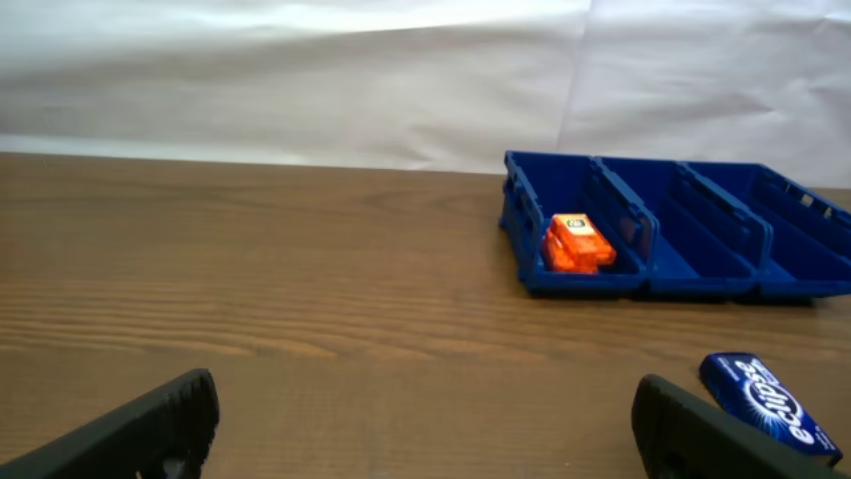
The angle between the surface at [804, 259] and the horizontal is 88 deg.
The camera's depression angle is 33 deg.
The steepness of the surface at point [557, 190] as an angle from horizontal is 88 deg.
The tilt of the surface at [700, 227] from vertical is 7 deg.
